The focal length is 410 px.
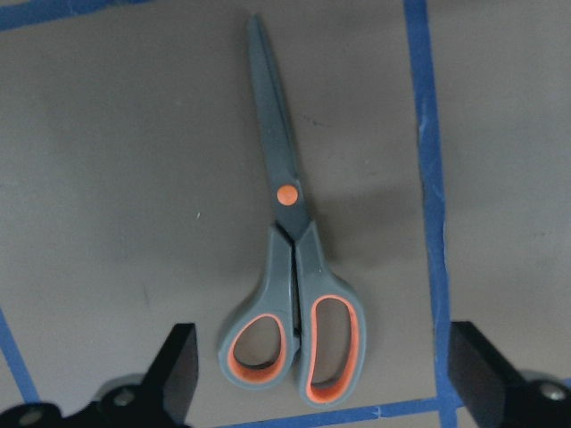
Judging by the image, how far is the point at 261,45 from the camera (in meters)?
0.186

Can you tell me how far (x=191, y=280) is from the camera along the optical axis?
217 millimetres

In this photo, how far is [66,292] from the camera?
219 millimetres

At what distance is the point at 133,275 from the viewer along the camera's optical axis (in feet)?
0.711

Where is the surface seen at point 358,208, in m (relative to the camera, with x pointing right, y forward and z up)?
(0.035, 0.207, 0.002)

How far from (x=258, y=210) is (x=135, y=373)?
0.118m

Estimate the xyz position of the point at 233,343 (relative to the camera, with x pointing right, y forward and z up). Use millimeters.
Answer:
(-30, 219, -69)

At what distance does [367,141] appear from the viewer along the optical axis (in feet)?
0.651

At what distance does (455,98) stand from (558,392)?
0.139 m

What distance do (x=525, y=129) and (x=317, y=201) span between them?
105 millimetres

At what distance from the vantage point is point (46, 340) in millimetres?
226

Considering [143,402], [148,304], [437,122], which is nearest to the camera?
[143,402]

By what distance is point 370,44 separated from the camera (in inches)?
7.38

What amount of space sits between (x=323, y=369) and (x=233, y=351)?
5.1 centimetres

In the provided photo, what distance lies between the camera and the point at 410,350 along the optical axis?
0.742ft

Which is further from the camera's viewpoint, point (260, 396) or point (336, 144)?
point (260, 396)

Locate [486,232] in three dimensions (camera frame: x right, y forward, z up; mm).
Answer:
(100, 209, -10)

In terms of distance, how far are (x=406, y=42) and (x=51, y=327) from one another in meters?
0.233

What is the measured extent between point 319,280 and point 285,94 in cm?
9.2

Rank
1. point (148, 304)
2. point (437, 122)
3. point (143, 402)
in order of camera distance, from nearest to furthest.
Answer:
point (143, 402) < point (437, 122) < point (148, 304)

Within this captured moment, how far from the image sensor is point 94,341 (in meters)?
0.226
